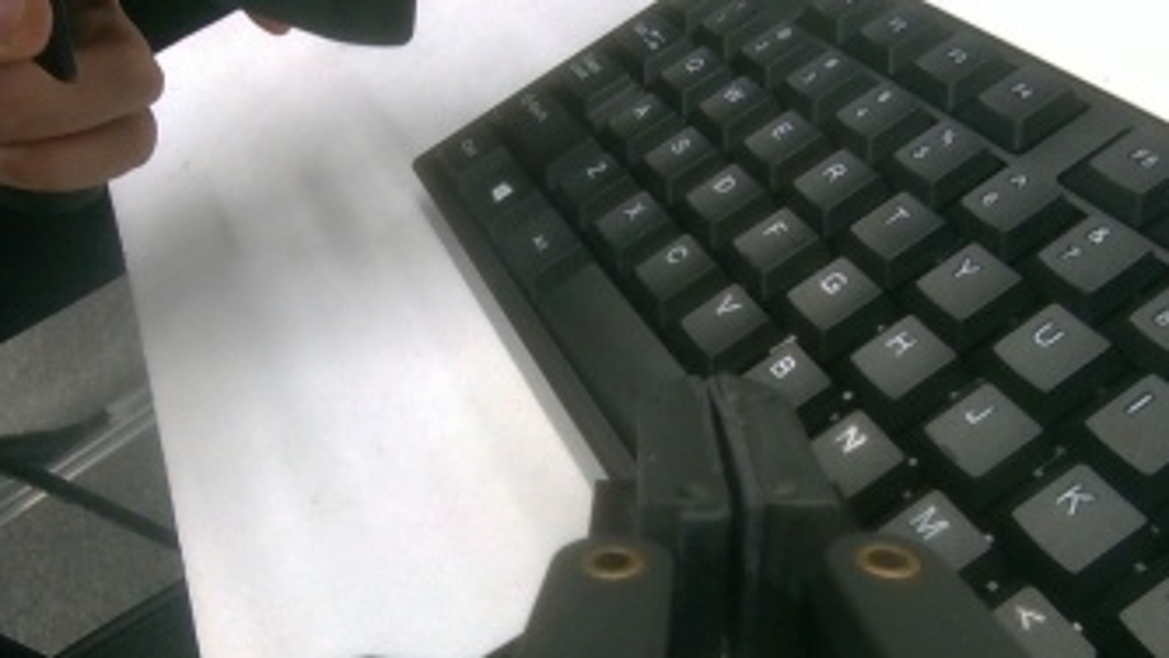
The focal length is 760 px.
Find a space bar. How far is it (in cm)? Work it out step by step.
Position in the image: (617, 355)
Opposite edges: (580, 377), (647, 326)
Span in the image = √((647 - 580)² + (377 - 326)²) = 84 px
Real span ≈ 1.7 cm
Depth = focal length × real span / span in the image = 760 × 1.7 / 84 = 15.4 cm
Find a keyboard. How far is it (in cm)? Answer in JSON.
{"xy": [803, 197], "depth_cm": 16.0}
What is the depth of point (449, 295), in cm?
20.2
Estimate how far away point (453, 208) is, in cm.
19.9
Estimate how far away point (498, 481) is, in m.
0.167
